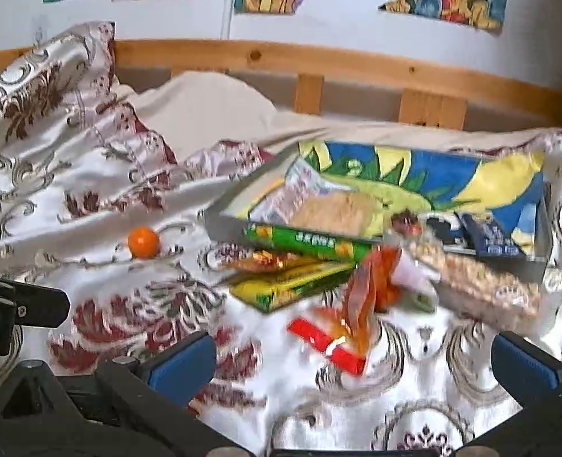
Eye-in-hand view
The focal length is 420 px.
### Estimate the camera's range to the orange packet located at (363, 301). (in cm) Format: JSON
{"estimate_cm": 29}

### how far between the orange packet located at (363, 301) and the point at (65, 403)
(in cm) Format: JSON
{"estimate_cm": 25}

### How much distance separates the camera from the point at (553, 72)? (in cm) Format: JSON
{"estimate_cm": 66}

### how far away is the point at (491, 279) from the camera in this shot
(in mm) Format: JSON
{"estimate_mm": 301}

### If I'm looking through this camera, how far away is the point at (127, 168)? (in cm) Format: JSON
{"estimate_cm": 59}

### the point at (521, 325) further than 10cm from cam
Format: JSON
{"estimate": true}

